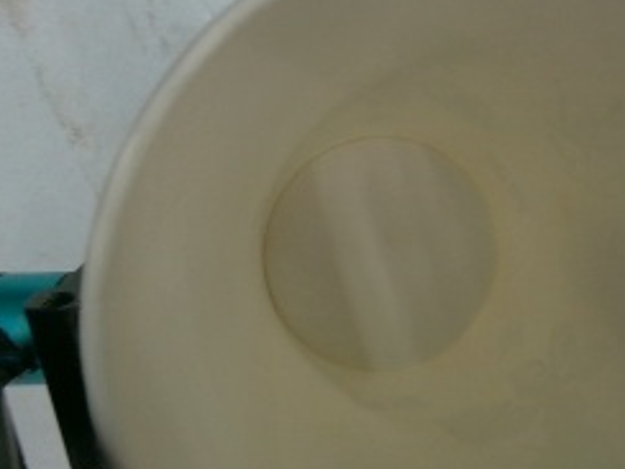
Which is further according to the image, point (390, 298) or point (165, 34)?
point (165, 34)

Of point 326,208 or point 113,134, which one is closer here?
point 326,208

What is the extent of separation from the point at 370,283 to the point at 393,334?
11 mm

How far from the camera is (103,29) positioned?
0.13 meters

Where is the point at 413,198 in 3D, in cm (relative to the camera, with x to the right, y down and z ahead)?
(1.8, -0.6, 9.9)

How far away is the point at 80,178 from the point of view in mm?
128

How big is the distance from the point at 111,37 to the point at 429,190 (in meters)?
0.08

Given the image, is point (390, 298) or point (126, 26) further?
point (126, 26)

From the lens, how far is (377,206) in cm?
9.9

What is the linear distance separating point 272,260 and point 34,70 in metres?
0.07

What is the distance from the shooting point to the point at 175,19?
0.412ft

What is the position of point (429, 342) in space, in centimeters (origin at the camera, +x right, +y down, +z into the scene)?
(2.3, 2.1, 10.6)

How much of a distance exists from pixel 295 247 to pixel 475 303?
36 mm

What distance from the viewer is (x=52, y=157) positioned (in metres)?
0.13

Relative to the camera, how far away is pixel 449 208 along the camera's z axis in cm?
9.9

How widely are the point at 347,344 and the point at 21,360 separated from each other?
0.06 metres

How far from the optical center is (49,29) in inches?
4.95

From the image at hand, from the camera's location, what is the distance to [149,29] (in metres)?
0.13

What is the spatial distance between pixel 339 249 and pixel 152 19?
6.8 cm

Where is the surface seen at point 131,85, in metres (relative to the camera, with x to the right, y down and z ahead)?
(-0.039, -0.032, 0.127)

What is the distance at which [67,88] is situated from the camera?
127 mm
